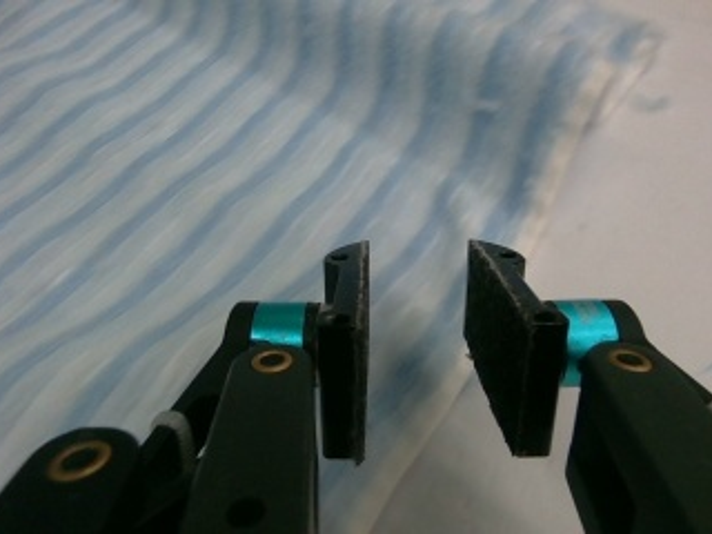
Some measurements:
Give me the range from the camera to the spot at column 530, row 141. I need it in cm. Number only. 16.8
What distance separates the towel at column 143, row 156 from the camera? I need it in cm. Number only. 16.7
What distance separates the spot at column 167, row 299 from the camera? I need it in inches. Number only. 5.4
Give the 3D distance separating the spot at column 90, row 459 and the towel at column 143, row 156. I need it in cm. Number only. 13.4
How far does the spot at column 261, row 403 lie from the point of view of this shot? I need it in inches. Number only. 2.4
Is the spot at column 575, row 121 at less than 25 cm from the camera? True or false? True
